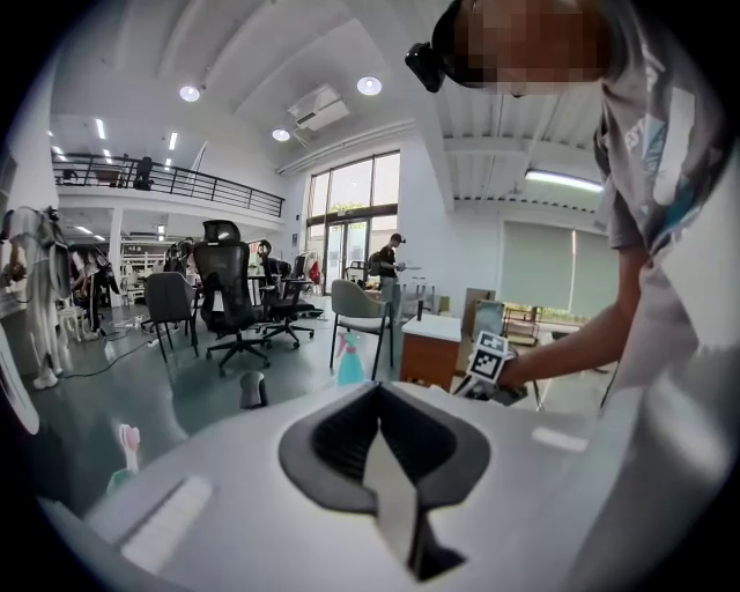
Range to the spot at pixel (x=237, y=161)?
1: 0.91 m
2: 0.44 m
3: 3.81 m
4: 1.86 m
3
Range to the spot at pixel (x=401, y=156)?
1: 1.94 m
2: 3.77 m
2
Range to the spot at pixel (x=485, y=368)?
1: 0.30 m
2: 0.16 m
1
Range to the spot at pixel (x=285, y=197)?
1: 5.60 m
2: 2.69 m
1
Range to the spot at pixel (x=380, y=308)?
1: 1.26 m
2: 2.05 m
1
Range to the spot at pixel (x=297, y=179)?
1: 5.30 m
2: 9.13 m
1
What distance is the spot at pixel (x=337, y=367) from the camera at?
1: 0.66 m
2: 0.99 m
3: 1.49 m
3
